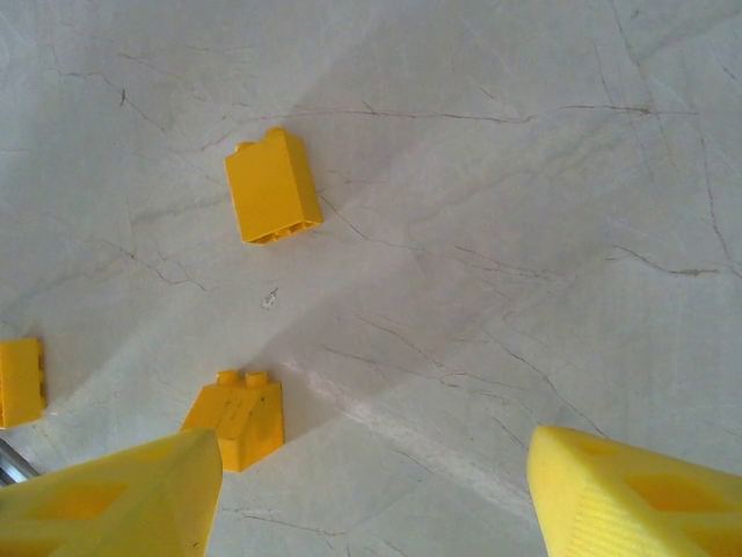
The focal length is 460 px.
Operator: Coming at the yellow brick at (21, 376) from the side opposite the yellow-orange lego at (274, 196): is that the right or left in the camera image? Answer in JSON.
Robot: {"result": "left"}
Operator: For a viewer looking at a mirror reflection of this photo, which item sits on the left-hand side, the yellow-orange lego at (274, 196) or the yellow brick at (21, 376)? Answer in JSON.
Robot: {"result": "the yellow-orange lego"}
